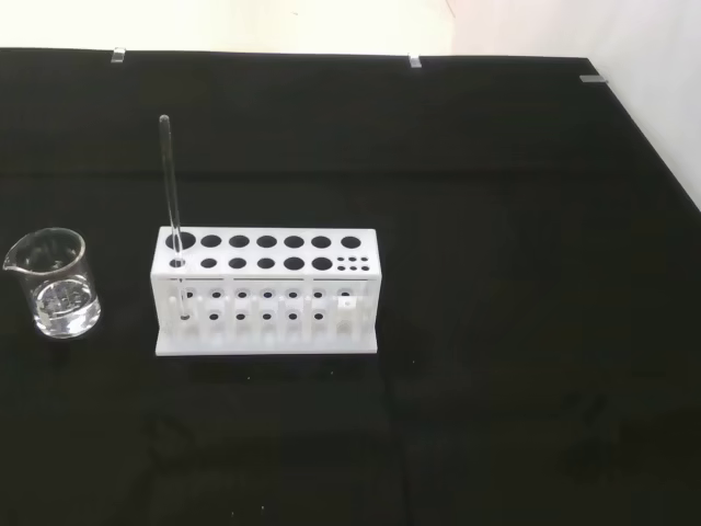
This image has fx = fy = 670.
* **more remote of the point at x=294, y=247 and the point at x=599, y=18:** The point at x=599, y=18
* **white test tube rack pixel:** x=268, y=290
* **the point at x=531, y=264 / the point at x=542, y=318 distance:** 8.9 centimeters
